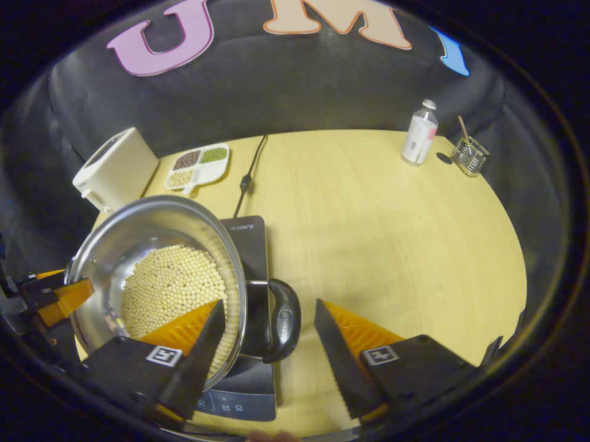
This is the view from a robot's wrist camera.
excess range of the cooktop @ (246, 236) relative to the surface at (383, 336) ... 164 mm
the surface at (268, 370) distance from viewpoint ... 156 mm
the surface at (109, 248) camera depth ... 178 mm
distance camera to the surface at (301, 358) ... 208 mm
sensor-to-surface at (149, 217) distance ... 193 mm
